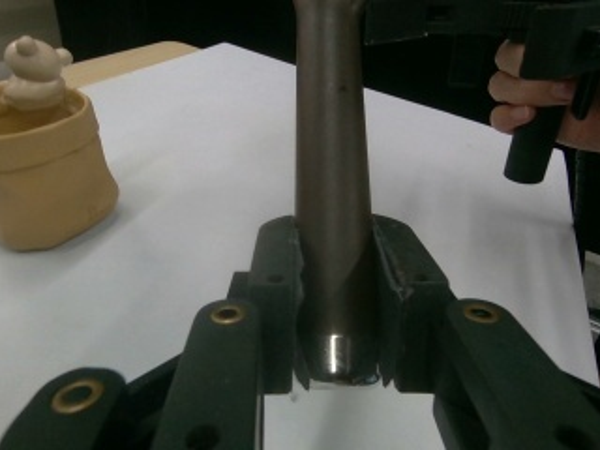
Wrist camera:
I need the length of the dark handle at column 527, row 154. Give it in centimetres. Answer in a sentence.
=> I'd guess 4.8 cm.
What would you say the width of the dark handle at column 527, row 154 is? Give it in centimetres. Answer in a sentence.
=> I'd put it at 2.4 cm.
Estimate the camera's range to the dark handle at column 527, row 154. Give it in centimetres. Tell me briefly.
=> About 24.8 cm from the camera.
